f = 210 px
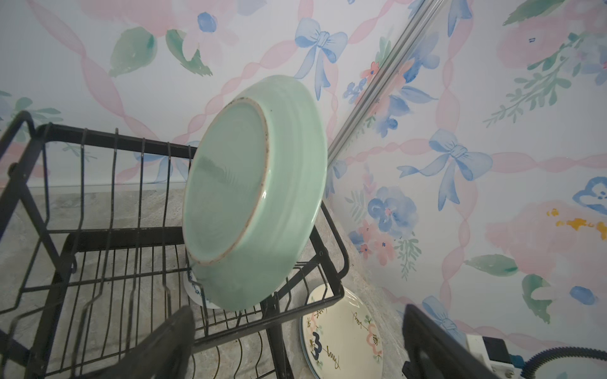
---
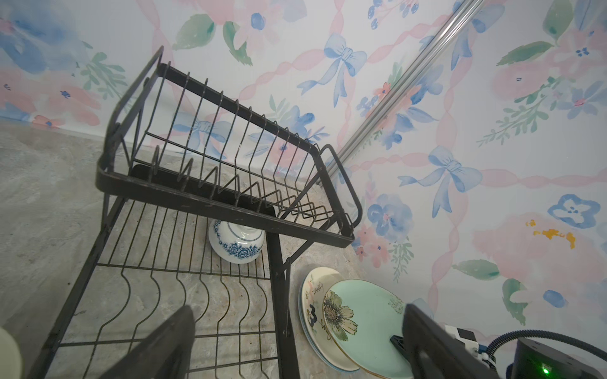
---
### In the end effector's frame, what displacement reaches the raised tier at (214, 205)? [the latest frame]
left: 2.7 inches, up: 0.0 inches, forward: 3.8 inches

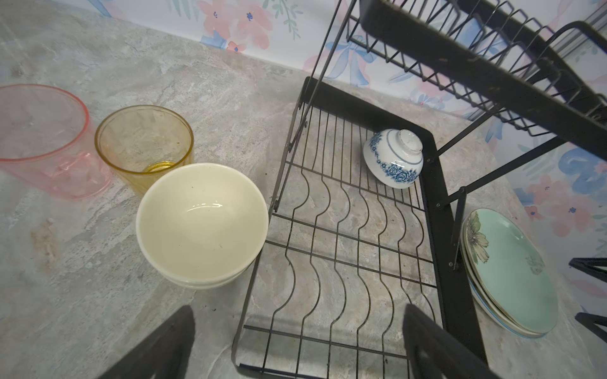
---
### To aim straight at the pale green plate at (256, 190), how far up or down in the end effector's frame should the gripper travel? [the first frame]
up: 1.0 inches

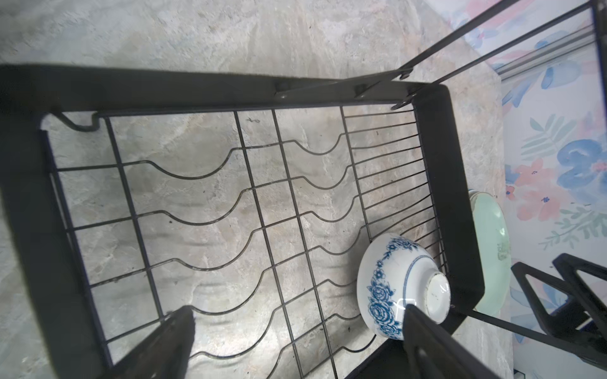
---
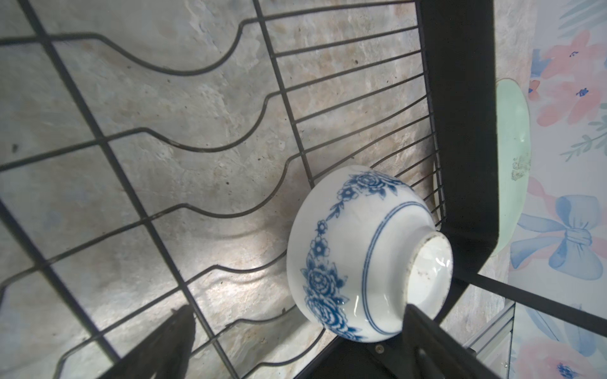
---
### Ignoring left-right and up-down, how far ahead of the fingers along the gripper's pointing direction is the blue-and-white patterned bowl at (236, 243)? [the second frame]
9.9 inches

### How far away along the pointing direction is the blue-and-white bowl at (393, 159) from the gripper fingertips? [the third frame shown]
11.2 inches

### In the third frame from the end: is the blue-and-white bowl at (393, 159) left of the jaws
no

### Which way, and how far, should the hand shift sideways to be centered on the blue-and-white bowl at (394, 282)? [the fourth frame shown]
right: 4.0 inches

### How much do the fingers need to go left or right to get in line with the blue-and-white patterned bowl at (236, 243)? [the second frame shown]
left: 4.4 inches

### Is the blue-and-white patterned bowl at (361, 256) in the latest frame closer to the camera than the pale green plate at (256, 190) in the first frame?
yes

